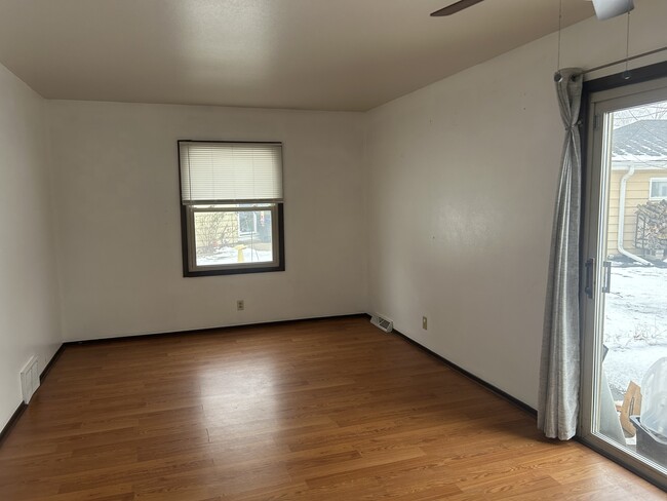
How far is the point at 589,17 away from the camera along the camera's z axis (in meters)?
2.80

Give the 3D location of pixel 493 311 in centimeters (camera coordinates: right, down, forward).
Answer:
(118, 45, 378)

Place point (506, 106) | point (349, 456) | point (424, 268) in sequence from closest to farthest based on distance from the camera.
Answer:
point (349, 456) < point (506, 106) < point (424, 268)

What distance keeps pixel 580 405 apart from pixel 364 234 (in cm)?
342

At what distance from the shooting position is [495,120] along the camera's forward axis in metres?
3.66

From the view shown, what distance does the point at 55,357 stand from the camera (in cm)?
477

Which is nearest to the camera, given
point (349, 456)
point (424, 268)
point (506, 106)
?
point (349, 456)

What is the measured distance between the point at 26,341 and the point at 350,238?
3.45 meters

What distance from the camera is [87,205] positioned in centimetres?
511

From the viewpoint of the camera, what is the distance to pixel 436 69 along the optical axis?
155 inches

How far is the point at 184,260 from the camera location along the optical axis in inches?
214

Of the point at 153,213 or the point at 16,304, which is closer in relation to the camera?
the point at 16,304

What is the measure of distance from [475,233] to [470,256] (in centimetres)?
19

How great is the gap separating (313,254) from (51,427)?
325 cm

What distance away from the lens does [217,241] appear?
560 cm

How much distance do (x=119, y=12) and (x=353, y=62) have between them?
164 cm

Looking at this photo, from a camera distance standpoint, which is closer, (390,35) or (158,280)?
(390,35)

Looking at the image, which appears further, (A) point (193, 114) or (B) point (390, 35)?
(A) point (193, 114)

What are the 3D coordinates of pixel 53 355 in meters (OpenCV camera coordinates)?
(-2.57, 0.97, 4.71)

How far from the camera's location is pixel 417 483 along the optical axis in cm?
267

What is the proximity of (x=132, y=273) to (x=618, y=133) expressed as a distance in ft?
14.8

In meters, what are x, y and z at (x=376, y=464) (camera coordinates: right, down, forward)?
(0.24, 1.19, 2.85)

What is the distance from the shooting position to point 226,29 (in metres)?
2.93
